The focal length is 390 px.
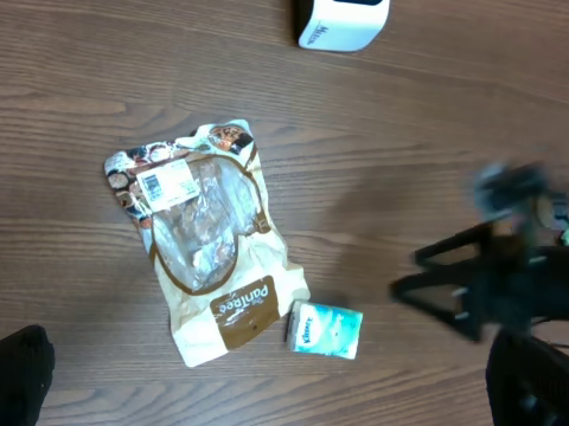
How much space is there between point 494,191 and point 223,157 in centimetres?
23.7

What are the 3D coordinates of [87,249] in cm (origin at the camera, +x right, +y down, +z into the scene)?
(-19.1, 3.5, 35.6)

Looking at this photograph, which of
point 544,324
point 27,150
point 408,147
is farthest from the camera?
point 544,324

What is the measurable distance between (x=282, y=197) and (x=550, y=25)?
500 millimetres

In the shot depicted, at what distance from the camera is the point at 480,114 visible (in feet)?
1.793

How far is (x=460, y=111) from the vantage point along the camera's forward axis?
1.751ft

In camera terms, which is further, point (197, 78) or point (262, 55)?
point (262, 55)

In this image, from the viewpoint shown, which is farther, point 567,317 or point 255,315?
point 255,315

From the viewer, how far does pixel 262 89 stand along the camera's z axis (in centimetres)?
43.0

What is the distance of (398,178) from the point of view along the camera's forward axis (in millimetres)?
493

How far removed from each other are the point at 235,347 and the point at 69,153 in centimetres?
25.7

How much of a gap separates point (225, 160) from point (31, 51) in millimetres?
212

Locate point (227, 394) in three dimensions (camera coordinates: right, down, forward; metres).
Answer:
(-0.061, 0.193, 0.403)

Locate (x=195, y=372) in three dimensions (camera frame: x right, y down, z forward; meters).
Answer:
(-0.093, 0.166, 0.391)

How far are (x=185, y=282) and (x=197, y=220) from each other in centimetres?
6.2

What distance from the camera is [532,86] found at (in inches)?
23.02

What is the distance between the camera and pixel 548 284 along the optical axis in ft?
0.978

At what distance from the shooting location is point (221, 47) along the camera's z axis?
0.414 metres

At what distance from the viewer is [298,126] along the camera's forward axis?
445 mm

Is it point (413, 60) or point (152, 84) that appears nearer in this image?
point (152, 84)

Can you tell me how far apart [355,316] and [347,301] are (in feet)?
0.118

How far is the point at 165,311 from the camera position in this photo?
382mm

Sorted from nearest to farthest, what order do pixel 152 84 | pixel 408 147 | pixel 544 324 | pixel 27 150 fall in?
pixel 27 150, pixel 152 84, pixel 408 147, pixel 544 324
